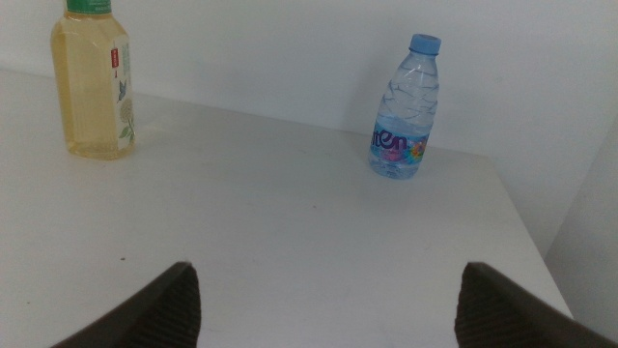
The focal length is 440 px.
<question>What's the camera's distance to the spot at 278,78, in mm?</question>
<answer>628 mm</answer>
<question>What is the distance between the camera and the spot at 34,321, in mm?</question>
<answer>291 mm</answer>
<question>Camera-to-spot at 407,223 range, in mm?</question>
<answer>458 mm</answer>
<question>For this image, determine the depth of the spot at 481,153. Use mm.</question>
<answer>643 mm</answer>
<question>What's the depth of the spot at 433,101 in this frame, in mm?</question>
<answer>499 mm</answer>
